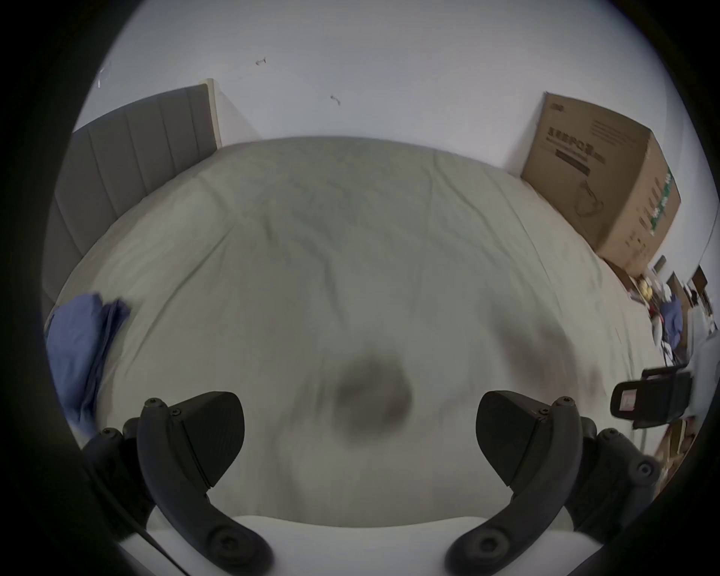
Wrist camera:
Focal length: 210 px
- pixel 416,140 distance from pixel 433,291 (millimetres): 853
- pixel 411,459 distance from viewpoint (millimetres): 116
- depth at pixel 537,280 (millimetres): 249
